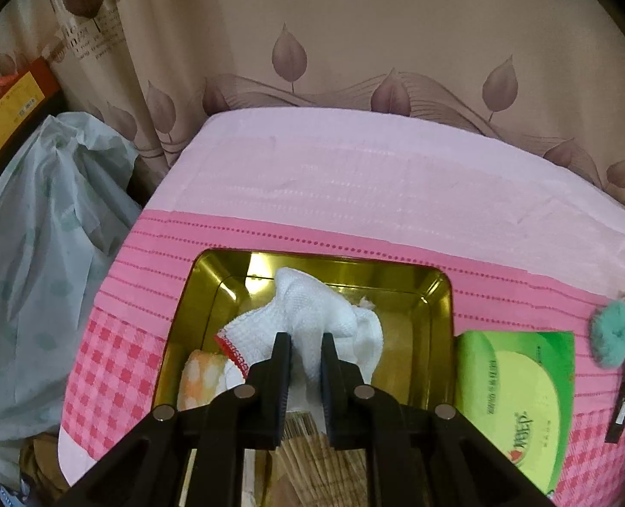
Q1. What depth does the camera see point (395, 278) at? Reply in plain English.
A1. 174mm or so.

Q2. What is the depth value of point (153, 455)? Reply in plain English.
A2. Roughly 43mm from the viewpoint.

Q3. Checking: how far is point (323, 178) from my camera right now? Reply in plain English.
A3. I'd estimate 270mm.

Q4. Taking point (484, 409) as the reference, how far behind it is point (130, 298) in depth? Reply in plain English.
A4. Estimated 122mm.

